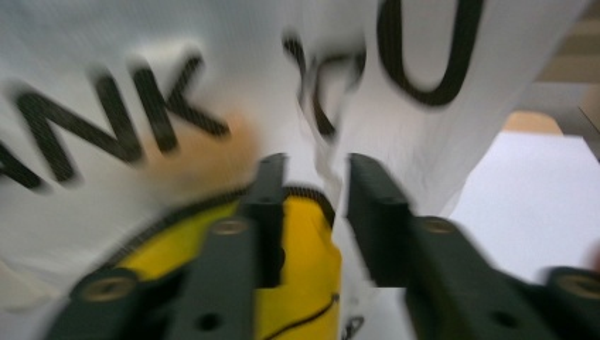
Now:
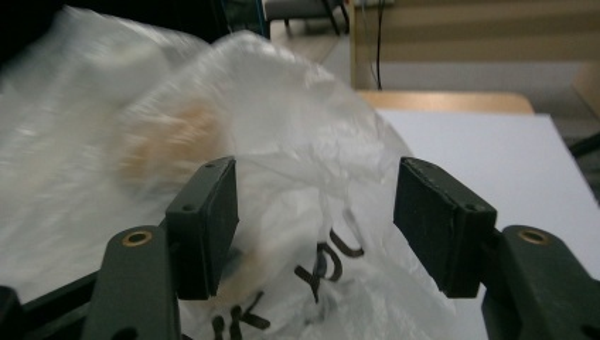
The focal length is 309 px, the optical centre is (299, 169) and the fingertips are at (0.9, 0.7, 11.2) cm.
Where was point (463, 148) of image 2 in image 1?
[493, 167]
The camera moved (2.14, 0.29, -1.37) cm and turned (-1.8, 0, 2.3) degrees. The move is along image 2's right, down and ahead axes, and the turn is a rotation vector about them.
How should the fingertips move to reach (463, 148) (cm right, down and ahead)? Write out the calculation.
Same point in image 1: (493, 167)
Lens distortion: small
With the camera's turn undone = (493, 167) rotated by (1.8, 0, -2.3) degrees = (493, 149)
Shift in x = 493 - 463 = 30 px
Pixels from centre = 493 - 299 = 194 px
Depth = (focal length * move right - pixels from centre * move ahead) / shift = (309 * 2.14 - 194 * (-1.37)) / 30 = (661.26 - (-265.78)) / 30 = 927.04 / 30 = 30.9 cm
Right of the camera = (x - centre x) * depth / focal length = (463 - 299) * 30.9 / 309 = 16.4 cm
Down from the camera = (y - centre y) * depth / focal length = (148 - 169) * 30.9 / 309 = -2.1 cm
From the fingertips = (right, down, depth) - fingertips = (16.4, -2.1, 30.9) - (0.9, 0.7, 11.2) = (15.5, -2.8, 19.7) cm
If I closed now, would that point be between the fingertips? no
